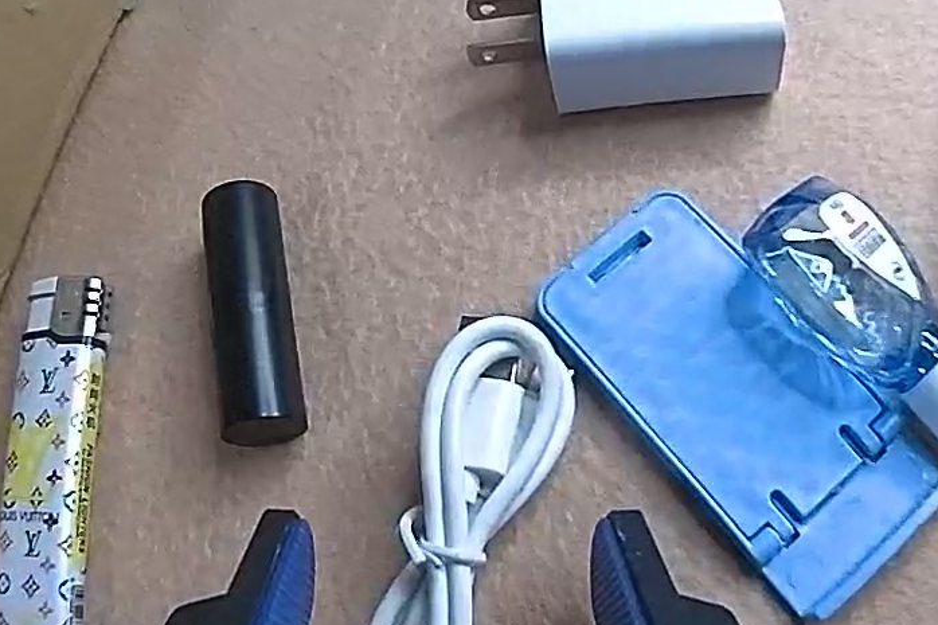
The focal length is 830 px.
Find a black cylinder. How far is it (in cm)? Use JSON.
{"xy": [239, 218], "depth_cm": 16.0}
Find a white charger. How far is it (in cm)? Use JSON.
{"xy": [643, 12], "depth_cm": 14.6}
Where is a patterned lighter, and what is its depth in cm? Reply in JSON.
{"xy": [67, 309], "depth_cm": 17.0}
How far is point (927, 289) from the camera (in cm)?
12.6
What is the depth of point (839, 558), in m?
0.123
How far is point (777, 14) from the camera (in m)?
0.139
